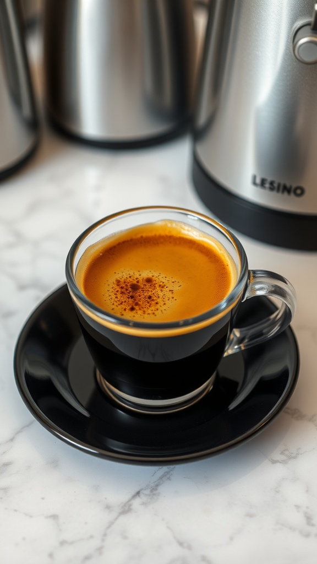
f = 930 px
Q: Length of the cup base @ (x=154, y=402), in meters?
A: About 0.043 m.
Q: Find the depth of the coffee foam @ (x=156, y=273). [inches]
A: About 14.8 in.
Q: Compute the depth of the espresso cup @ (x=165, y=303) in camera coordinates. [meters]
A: About 0.362 m.
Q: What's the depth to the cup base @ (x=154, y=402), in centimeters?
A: About 36.7 cm.
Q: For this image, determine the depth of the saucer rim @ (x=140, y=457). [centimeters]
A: About 34.0 cm.
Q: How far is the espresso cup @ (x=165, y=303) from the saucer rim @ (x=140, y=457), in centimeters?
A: About 6.1 cm.
